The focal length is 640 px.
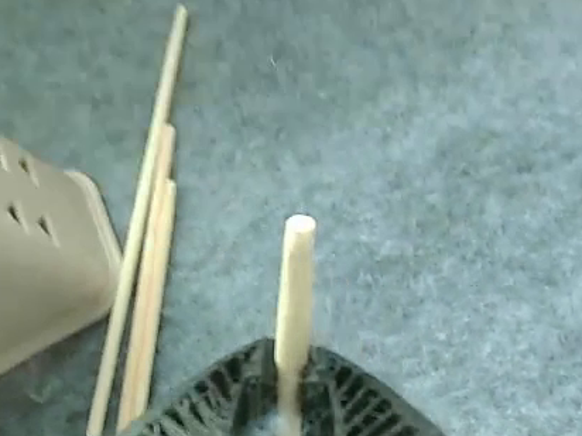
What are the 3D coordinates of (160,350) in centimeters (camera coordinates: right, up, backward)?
(-5.4, -5.5, -26.6)

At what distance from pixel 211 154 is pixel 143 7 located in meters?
0.088

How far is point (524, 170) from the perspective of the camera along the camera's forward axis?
238mm

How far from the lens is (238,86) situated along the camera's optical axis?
0.288m

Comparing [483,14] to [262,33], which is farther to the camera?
[262,33]

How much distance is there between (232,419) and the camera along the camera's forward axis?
10.4 centimetres

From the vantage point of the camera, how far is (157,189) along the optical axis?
0.282 meters

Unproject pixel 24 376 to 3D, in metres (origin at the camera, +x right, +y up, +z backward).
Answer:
(-0.115, -0.069, -0.283)

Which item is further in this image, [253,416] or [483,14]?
[483,14]

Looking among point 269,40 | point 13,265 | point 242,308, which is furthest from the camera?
point 269,40

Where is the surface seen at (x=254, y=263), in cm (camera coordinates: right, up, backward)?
(-1.5, -1.9, -26.2)

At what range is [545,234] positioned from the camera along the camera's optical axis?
0.753ft

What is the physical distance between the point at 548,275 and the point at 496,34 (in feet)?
0.328

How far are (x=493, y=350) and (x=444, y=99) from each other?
10.1 cm

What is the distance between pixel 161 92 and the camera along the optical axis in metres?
0.295

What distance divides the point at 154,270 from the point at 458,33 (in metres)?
0.160

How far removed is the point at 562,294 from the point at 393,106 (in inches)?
3.91

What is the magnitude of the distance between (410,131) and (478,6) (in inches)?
2.35

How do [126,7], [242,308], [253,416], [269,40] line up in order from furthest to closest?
[126,7] > [269,40] > [242,308] > [253,416]

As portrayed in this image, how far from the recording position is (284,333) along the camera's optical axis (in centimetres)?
12.4

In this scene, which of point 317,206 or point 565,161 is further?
point 317,206

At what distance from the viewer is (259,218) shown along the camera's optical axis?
0.267m

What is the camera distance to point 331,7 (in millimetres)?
283
